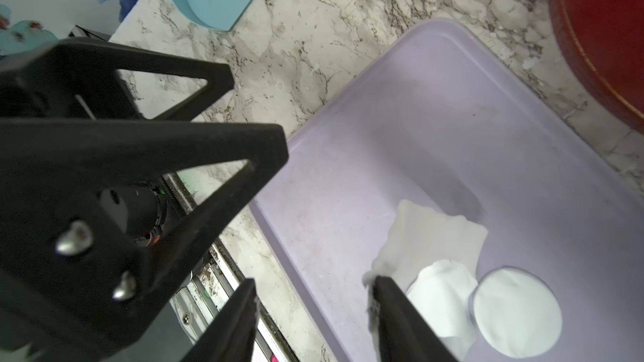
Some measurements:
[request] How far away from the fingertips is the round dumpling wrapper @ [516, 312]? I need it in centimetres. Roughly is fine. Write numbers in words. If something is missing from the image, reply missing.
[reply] twenty-one centimetres
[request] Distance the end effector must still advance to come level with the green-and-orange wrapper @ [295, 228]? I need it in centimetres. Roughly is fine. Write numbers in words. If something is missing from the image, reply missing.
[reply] missing
